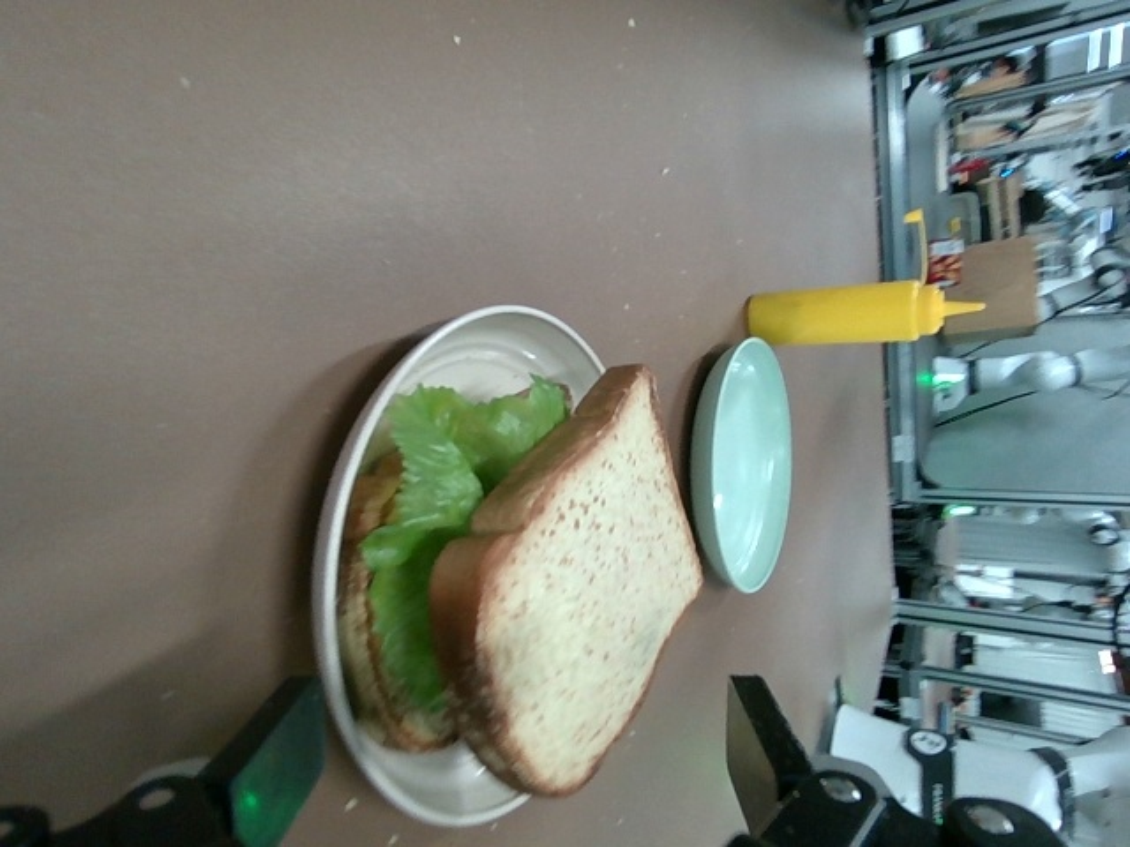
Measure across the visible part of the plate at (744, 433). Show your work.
True span ≈ 19.5 cm
Opposite edges: (740, 344), (740, 590)
Apparent span = 590 - 344 = 246 px
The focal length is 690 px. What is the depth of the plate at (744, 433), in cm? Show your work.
Depth = focal length × true span / apparent span = 690 × 19.5 / 246 = 54.7 cm
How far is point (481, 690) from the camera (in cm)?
19.5
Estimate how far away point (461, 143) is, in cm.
29.0
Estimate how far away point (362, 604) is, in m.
0.213
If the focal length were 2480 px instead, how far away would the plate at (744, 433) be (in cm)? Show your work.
Depth = focal length × true span / apparent span = 2480 × 19.5 / 246 = 196.6 cm
